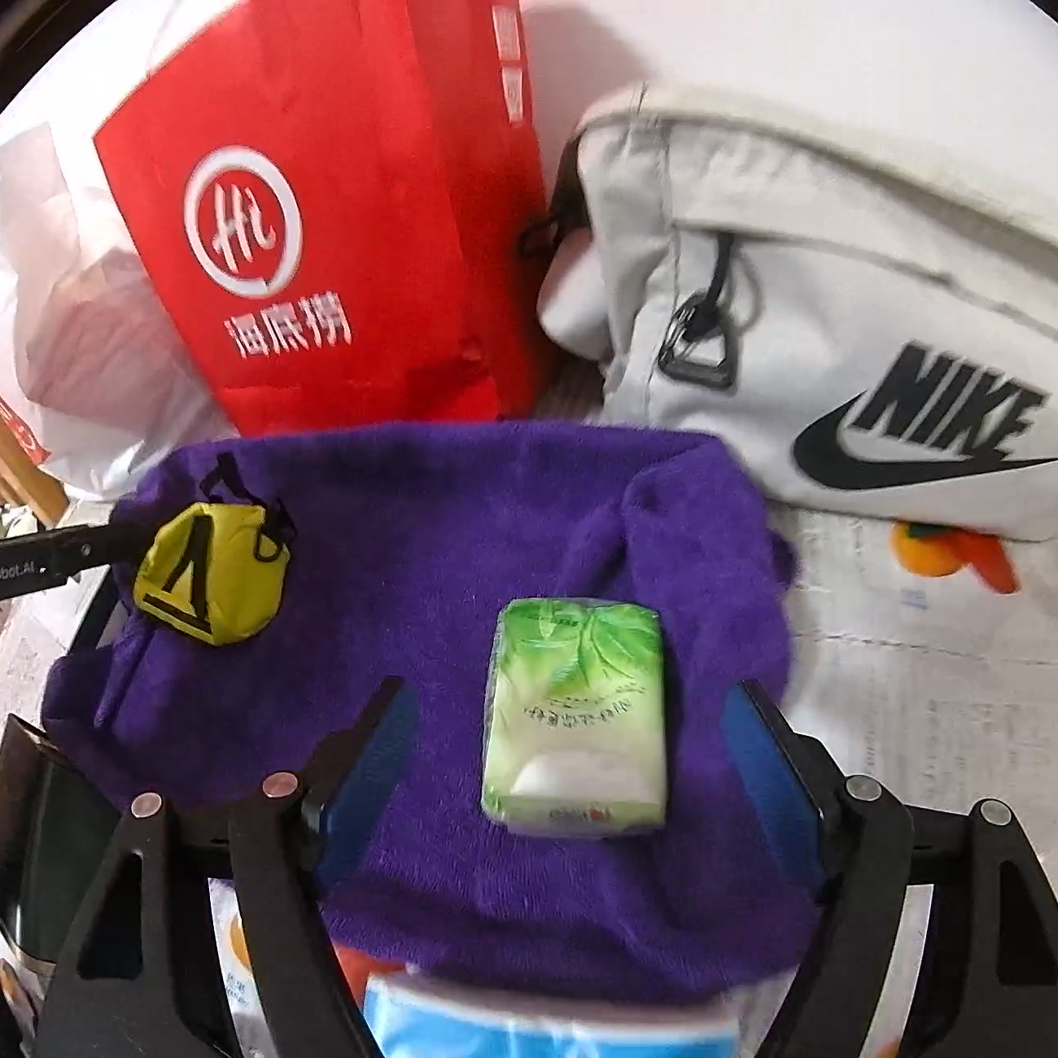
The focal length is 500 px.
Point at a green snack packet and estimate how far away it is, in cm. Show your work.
Pixel: (577, 692)
Opposite edges: (487, 716), (663, 720)
Apparent span = √((663 - 487)² + (720 - 716)²) = 176 px
True span ≈ 5.5 cm
Distance = focal length · true span / apparent span = 500 · 5.5 / 176 = 15.6 cm
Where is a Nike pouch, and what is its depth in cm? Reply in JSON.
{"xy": [894, 343], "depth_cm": 14.7}
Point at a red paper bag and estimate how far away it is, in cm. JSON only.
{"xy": [328, 181], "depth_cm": 14.7}
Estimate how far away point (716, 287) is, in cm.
16.8
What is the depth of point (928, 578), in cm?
19.6
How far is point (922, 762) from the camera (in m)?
0.148
